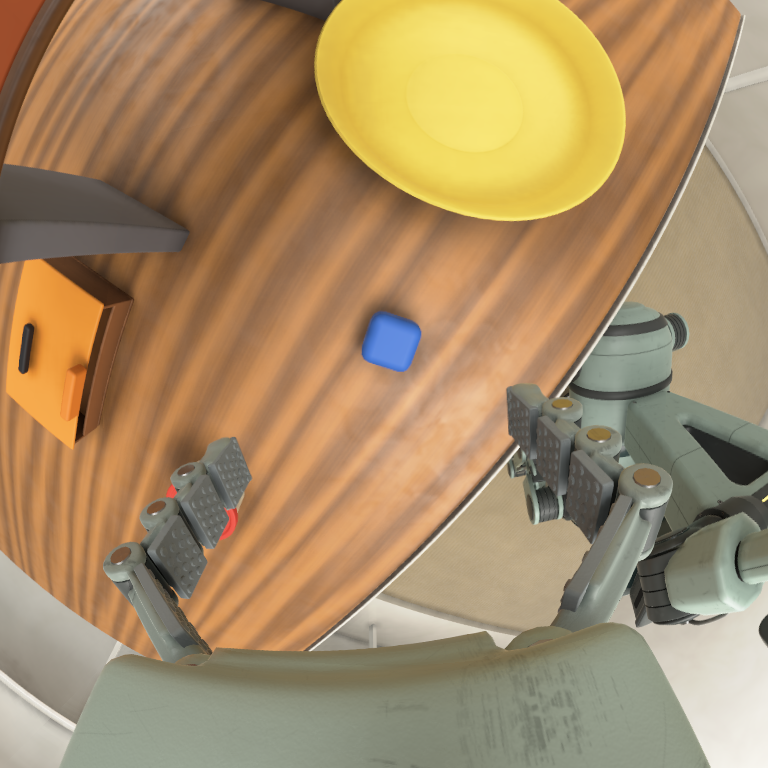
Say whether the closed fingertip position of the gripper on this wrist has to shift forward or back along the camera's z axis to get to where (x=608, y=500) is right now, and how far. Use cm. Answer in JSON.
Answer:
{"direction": "back", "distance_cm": 7.2}

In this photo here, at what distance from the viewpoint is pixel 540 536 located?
1446 millimetres

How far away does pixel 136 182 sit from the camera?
0.878 ft

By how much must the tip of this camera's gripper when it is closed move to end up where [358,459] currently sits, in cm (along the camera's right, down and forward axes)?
(-2.2, 5.8, 22.8)

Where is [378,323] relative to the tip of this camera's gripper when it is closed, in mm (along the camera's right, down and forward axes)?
(1, -73, 149)

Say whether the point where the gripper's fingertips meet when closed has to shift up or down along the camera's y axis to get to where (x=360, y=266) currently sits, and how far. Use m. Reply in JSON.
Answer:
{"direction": "up", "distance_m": 0.128}

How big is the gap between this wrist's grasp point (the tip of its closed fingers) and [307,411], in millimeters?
220

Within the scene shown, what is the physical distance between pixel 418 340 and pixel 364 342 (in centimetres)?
4.7

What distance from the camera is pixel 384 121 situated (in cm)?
25.2

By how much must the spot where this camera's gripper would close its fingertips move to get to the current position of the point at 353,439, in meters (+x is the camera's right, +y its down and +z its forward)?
(-0.026, 0.036, 0.220)

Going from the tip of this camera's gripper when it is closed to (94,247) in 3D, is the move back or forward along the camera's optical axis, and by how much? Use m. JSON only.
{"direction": "forward", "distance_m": 0.023}

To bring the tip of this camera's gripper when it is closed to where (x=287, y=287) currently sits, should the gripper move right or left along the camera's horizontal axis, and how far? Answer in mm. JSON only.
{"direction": "left", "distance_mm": 84}

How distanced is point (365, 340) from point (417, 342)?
45mm

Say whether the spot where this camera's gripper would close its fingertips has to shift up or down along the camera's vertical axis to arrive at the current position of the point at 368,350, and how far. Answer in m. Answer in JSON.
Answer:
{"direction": "up", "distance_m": 0.051}

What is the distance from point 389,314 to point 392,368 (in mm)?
47

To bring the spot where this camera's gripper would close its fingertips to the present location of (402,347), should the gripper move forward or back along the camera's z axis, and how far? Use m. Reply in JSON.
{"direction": "forward", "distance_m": 0.155}

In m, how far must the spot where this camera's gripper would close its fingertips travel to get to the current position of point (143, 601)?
0.106

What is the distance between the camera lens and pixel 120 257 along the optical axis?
293mm

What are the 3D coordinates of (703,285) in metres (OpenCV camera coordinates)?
(1.385, -0.427, 1.076)

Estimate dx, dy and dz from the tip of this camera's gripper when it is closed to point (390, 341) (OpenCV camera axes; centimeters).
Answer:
(1.1, -5.8, 15.3)
